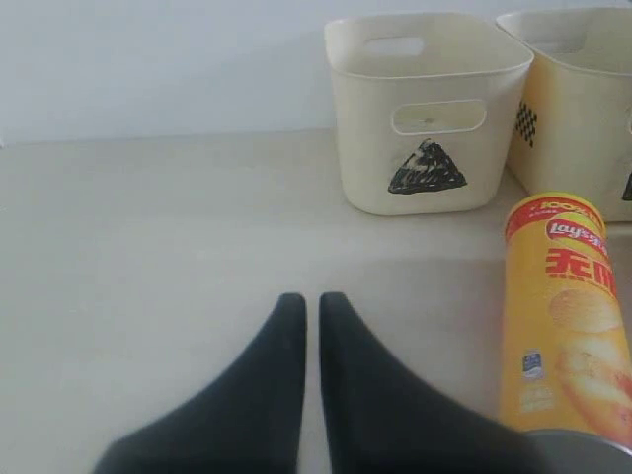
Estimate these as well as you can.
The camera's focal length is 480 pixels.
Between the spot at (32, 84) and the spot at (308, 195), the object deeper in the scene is the spot at (32, 84).
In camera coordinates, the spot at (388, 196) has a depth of 0.463 m.
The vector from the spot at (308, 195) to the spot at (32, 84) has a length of 0.407 m.
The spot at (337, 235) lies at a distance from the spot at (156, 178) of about 0.248 m.
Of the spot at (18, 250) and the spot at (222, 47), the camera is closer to the spot at (18, 250).
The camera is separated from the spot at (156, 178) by 0.579 m.
